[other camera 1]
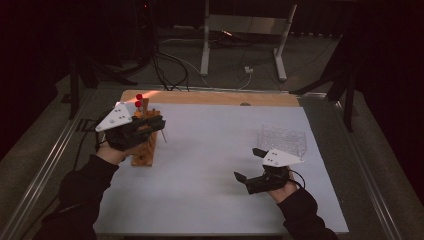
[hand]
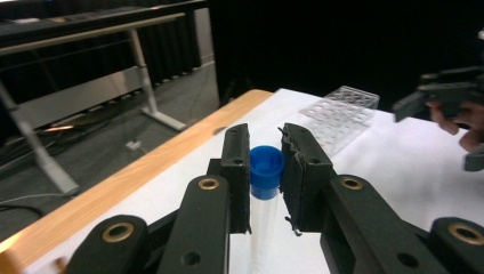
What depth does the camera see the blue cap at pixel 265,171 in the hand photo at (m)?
approximately 0.095 metres
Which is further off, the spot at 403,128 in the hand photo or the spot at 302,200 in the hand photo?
the spot at 403,128 in the hand photo
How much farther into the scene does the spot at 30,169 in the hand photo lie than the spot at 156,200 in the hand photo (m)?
approximately 1.080 metres
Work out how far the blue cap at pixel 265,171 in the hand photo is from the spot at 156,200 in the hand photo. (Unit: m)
approximately 0.341 metres
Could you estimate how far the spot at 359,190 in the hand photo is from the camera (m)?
approximately 0.067 metres
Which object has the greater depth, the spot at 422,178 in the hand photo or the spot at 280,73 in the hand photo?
the spot at 280,73 in the hand photo
